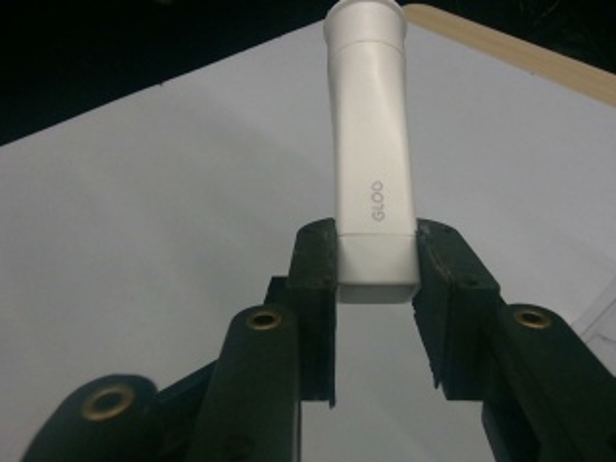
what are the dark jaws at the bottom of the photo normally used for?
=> gripping and holding things
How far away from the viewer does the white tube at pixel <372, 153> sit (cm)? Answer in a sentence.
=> From the lens, the white tube at pixel <372, 153> is about 9.1 centimeters away.
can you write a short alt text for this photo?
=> a dark robot gripper holds a white gloo tube above a pale surface.
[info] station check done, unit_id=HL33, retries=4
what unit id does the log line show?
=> the log line shows unit id HL33.
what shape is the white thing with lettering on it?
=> it's a long tube that goes from round at the top to squarish at the bottom.
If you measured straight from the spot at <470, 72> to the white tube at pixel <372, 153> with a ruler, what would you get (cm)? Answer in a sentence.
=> The distance from the spot at <470, 72> to the white tube at pixel <372, 153> is 32.1 centimeters.
